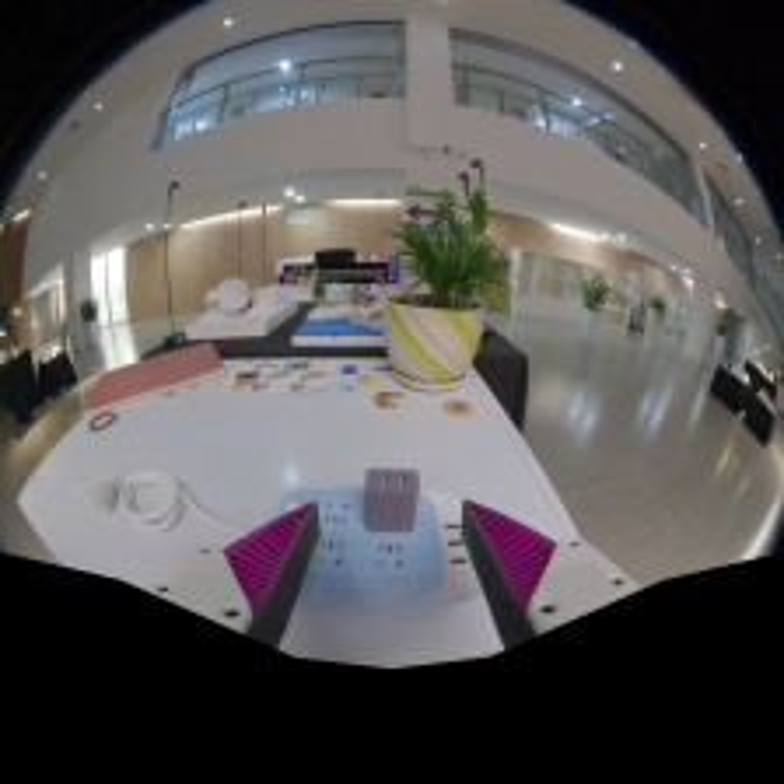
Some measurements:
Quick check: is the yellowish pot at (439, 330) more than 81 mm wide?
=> yep
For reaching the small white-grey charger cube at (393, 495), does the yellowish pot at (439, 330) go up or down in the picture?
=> down
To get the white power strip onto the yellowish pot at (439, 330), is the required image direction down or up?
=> up
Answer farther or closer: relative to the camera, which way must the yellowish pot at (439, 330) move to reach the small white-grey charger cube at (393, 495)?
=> closer
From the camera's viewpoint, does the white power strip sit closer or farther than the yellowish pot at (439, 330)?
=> closer
